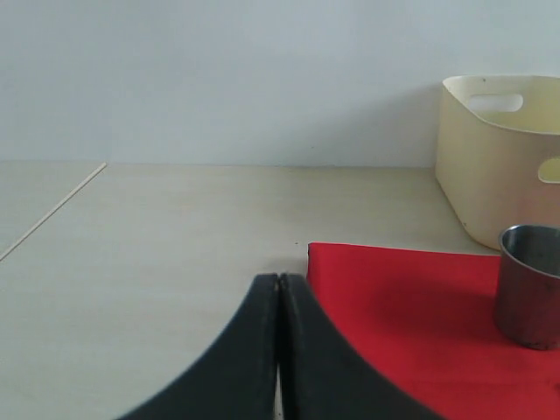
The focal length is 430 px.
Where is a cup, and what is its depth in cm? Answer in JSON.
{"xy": [531, 285], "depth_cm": 32.9}
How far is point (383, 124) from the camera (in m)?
0.664
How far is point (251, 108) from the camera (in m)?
0.671
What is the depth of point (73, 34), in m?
0.642
